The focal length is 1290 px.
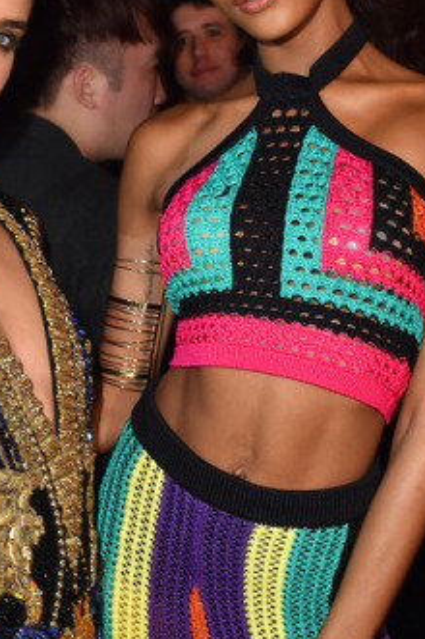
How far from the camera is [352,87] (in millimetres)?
1590

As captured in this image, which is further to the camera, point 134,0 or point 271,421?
point 134,0

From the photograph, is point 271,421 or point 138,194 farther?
point 138,194

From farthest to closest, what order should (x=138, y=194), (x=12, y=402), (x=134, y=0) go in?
(x=134, y=0)
(x=138, y=194)
(x=12, y=402)

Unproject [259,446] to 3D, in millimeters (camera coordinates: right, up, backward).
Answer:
(56, -150, -1518)

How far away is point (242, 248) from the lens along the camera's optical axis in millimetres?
1525

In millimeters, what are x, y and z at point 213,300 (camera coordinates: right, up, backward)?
(1, 23, -1561)

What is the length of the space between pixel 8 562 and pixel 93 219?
3.32 ft

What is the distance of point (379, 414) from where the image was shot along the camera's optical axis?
1542 mm

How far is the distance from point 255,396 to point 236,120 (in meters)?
0.38

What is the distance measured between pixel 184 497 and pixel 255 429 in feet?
0.42

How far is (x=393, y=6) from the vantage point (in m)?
1.78

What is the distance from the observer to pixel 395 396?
1.53 m

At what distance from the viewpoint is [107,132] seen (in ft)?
7.85

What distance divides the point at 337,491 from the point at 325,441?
61 millimetres

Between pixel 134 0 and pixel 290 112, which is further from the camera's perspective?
pixel 134 0

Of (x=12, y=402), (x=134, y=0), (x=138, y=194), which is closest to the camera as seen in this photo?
(x=12, y=402)

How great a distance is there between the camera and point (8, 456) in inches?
54.5

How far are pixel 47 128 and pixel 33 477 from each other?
42.7 inches

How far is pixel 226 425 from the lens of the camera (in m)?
1.54

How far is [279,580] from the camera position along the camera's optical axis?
4.93 ft

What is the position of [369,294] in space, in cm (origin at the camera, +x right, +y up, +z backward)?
(18, 3, -148)

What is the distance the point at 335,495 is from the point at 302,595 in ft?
0.41
